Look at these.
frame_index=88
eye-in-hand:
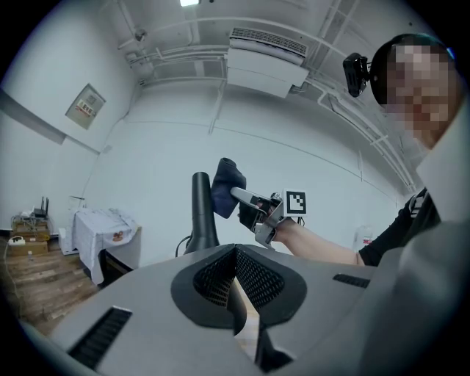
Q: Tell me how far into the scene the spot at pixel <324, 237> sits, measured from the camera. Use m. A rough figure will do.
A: About 1.1 m
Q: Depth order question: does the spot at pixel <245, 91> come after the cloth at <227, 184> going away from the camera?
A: Yes
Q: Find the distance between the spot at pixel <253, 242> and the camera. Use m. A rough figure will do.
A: About 1.1 m
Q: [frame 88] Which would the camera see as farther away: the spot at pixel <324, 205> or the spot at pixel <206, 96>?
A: The spot at pixel <206, 96>
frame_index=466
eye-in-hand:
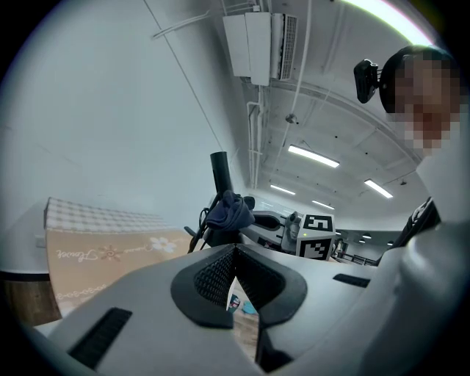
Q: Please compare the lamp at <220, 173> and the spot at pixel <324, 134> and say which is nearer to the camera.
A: The lamp at <220, 173>
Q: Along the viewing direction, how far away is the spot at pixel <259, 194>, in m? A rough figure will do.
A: About 5.6 m
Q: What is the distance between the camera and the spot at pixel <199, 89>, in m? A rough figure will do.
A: About 1.0 m
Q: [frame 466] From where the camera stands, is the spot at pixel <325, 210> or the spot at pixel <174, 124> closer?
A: The spot at pixel <174, 124>
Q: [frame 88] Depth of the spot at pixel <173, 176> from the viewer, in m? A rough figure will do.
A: About 1.2 m
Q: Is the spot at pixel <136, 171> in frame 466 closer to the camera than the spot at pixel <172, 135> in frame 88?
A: Yes
